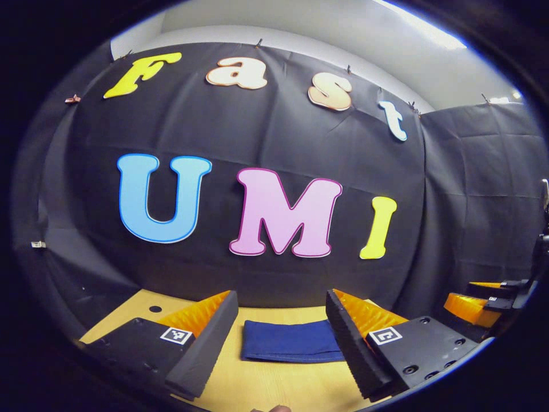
In this image, the depth of pixel (275, 190) is roughly 56.0 centimeters.
The distance between the lens and pixel (249, 244) is 55.8 centimeters.
Pixel (190, 288) is at a depth of 57.0 centimeters.
Between pixel (270, 323) and pixel (157, 105), the more distant from the lens is pixel (270, 323).
Along the camera's viewing axis, pixel (197, 139) is 51.5 centimeters out.
The distance between the camera and pixel (424, 183) comes out to 70.7 centimeters.
